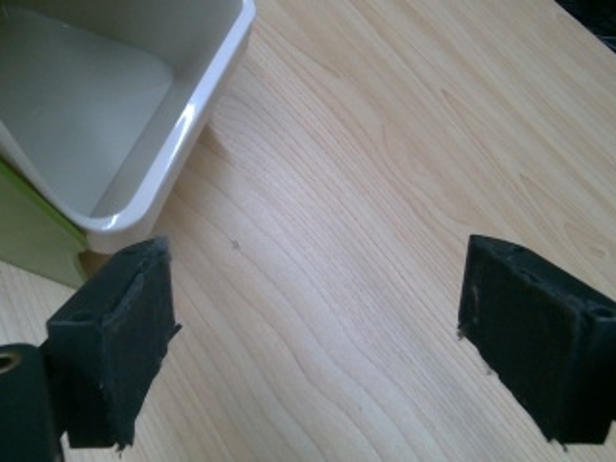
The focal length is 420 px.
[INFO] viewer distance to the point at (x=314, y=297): 20.1 cm.
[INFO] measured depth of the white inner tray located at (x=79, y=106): 20.7 cm.
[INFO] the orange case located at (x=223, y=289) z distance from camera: Can't see any orange case.
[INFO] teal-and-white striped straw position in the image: Not found.
